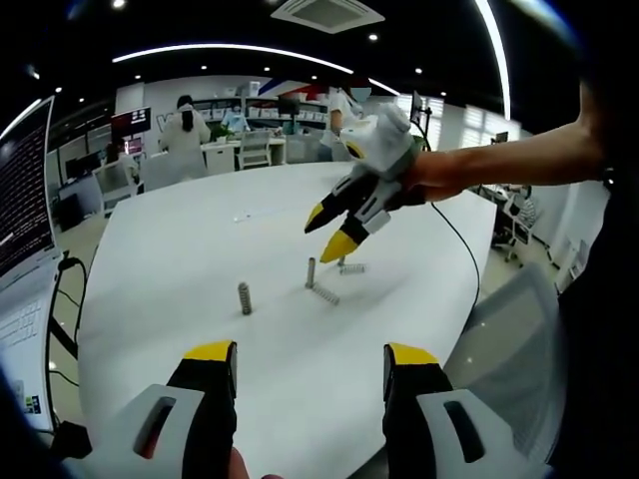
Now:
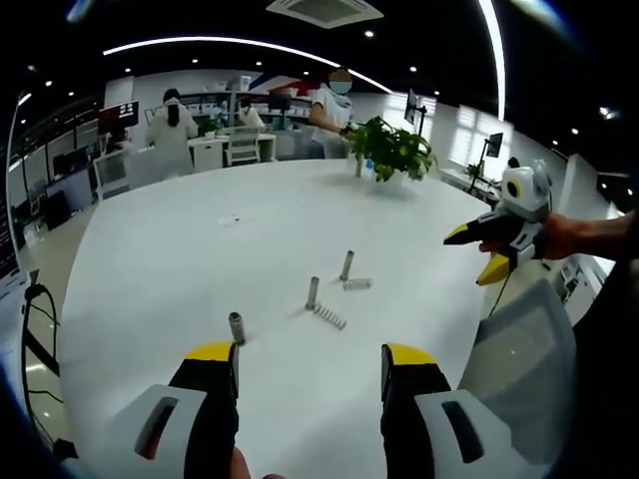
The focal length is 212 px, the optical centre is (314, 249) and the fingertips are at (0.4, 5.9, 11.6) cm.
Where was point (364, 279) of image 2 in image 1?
[360, 265]
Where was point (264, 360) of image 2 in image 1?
[266, 332]
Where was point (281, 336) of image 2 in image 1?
[282, 309]
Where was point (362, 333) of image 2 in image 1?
[356, 310]
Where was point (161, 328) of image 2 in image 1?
[176, 305]
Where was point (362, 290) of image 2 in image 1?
[358, 274]
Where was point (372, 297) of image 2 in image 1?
[367, 280]
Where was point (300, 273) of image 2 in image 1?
[302, 259]
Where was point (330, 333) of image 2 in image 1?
[326, 309]
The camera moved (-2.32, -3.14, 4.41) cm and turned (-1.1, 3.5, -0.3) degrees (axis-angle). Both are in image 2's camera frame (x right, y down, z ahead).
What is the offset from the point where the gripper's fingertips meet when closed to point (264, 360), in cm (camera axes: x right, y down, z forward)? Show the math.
In image 1: (266, 332)
Lens distortion: too large to triangulate
Depth by eye: about 23.1 cm
Right of the camera: about -6.2 cm
Down from the camera: about 13.8 cm
Offset = (right, down, depth) - fingertips = (-6.2, 13.8, 23.1) - (0.4, 5.9, 11.6) = (-6.6, 7.9, 11.5) cm
Between the fingers? no
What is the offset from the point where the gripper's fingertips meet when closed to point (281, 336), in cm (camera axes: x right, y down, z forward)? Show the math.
In image 1: (282, 309)
Lens distortion: too large to triangulate
Depth by eye: about 26.5 cm
Right of the camera: about -4.5 cm
Down from the camera: about 11.8 cm
Offset = (right, down, depth) - fingertips = (-4.5, 11.8, 26.5) - (0.4, 5.9, 11.6) = (-4.9, 5.9, 14.9) cm
Between the fingers? no
